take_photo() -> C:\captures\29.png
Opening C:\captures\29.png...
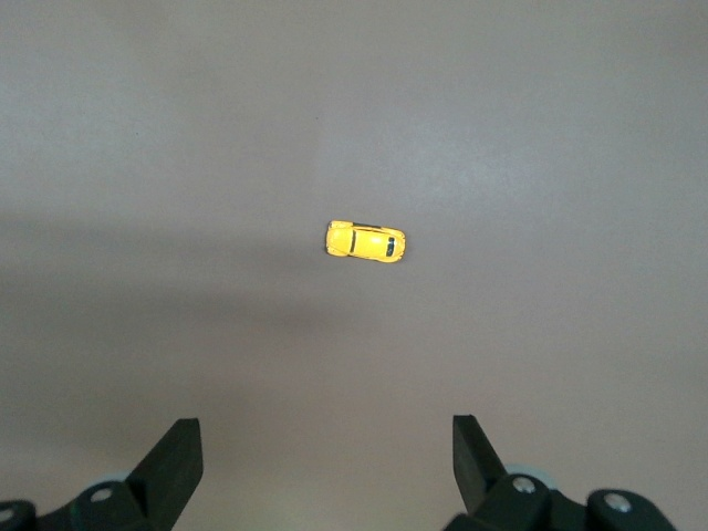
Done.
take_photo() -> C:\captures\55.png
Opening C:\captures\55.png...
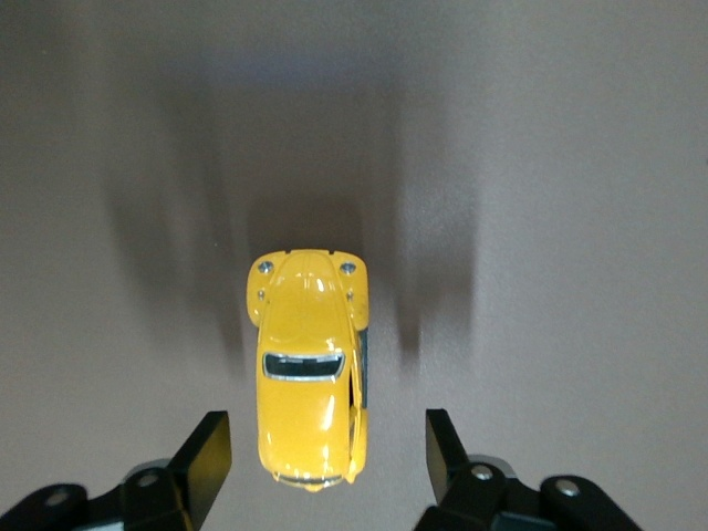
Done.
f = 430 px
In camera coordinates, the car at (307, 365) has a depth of 13.7 centimeters.
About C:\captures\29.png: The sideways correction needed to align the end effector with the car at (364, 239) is 2.5 centimeters to the right.
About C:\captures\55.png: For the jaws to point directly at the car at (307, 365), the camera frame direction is up.
